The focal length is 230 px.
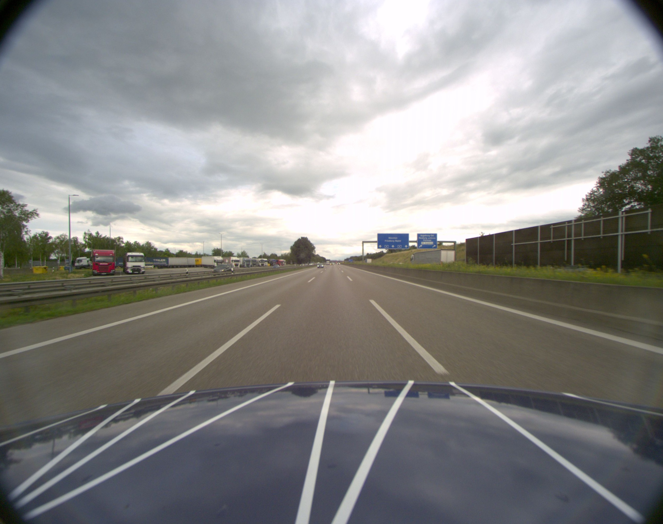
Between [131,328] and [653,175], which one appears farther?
[653,175]

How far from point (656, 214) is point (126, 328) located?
1634 inches

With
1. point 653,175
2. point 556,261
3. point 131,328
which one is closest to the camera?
point 131,328

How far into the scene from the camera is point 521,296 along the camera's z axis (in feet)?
23.5

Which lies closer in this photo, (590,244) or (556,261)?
(590,244)

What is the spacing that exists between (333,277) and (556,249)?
33.4m

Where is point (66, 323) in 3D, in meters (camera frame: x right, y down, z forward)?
(-8.31, 1.84, 7.27)

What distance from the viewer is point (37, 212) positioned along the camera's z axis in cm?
2583

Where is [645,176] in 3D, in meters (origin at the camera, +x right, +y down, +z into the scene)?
(74.10, -20.70, 55.14)

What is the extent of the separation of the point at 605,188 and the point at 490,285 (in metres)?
80.7

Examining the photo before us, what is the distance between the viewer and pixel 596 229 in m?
28.2

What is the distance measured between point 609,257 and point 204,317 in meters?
41.0

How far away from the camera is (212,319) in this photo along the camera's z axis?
726 cm

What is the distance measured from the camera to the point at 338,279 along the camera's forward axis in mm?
21407

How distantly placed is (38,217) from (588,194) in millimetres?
107808

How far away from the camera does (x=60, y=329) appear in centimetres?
654

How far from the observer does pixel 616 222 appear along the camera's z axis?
1030 inches

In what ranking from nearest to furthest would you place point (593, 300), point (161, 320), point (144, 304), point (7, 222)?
point (593, 300), point (161, 320), point (144, 304), point (7, 222)

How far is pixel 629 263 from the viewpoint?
2500 centimetres

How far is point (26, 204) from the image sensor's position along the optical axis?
81.2 feet

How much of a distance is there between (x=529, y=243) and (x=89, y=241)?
91608 millimetres

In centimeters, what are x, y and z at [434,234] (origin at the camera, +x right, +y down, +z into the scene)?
(2813, -828, 6405)

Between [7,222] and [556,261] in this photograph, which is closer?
[7,222]
